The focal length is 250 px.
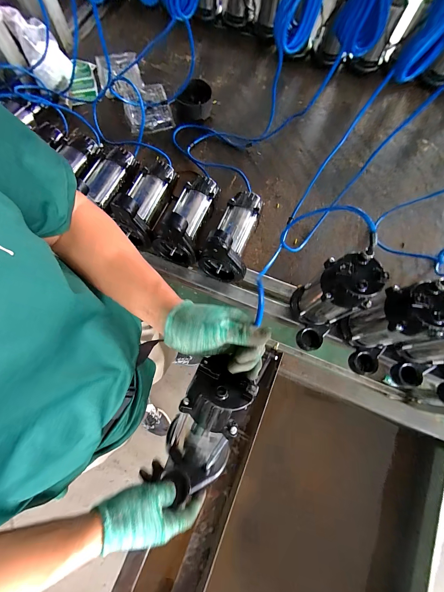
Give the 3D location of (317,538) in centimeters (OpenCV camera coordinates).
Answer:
(26.0, 67.1, 69.3)

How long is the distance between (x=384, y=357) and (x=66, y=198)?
753 mm

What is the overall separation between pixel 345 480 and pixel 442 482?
0.756 feet

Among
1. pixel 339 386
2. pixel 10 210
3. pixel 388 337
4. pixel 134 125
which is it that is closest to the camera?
pixel 10 210

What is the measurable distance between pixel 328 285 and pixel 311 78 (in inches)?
33.63

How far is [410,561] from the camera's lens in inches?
22.69

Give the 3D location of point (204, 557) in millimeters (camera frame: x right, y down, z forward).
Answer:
(-37, 524, 493)

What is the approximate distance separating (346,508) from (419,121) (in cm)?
126.5

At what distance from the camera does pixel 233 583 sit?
2.274 feet

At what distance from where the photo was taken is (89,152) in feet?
2.24

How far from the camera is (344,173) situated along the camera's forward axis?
0.78 meters

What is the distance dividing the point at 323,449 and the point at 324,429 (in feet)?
0.19

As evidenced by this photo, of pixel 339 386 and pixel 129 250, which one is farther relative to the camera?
pixel 339 386

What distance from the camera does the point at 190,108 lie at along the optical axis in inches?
32.38

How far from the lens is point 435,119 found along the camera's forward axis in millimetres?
912

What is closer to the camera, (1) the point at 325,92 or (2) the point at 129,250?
(2) the point at 129,250

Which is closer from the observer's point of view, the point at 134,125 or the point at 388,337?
the point at 388,337

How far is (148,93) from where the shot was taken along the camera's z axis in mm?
823

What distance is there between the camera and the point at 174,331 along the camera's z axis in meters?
0.32

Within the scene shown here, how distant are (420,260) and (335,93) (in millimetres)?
658

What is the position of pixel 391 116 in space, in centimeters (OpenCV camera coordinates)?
(60.0, -64.0, 92.8)

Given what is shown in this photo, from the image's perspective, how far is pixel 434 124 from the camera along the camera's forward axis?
914 mm

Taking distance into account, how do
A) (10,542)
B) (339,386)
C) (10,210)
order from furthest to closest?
(339,386)
(10,542)
(10,210)
